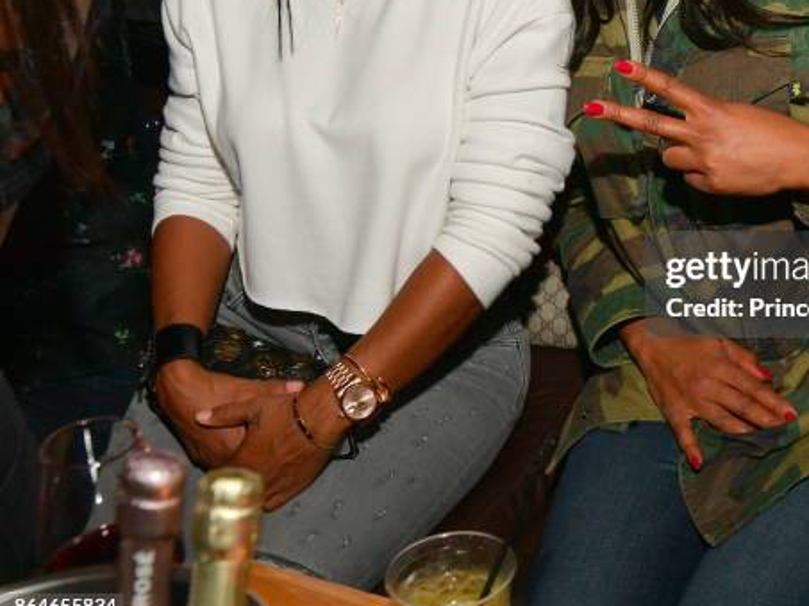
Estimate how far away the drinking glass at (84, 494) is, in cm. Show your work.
Opposite edges: (91, 418), (88, 565)
Real span ≈ 9.9 cm
Span in the image = √((91 - 88)² + (565 - 418)²) = 147 px
Focal length ≈ 1370 px
Depth = focal length · real span / span in the image = 1370 · 9.9 / 147 = 92.3 cm
